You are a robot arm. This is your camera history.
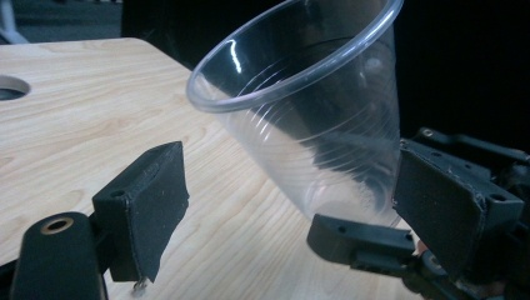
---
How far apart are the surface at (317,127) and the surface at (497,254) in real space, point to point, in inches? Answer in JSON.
{"result_in": 2.9}
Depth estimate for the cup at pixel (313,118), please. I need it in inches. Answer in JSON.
{"result_in": 2.4}
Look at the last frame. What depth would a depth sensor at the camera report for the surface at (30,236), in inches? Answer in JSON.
{"result_in": 2.9}
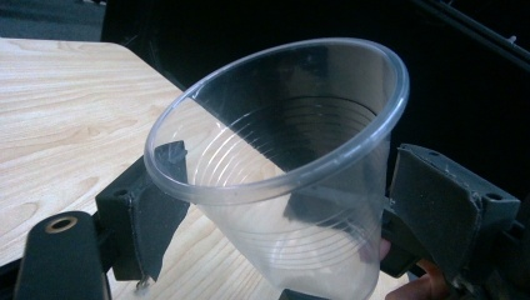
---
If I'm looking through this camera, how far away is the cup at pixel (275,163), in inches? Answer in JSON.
{"result_in": 4.4}
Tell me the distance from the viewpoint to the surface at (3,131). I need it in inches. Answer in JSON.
{"result_in": 9.6}
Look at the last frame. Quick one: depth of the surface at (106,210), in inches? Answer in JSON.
{"result_in": 2.7}
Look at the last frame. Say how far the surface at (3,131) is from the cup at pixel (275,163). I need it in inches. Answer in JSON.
{"result_in": 10.9}
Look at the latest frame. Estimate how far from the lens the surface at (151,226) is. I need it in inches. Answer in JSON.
{"result_in": 3.0}
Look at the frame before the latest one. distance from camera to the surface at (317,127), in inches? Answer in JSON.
{"result_in": 2.5}
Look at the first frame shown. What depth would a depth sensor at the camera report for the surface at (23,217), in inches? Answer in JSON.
{"result_in": 7.9}
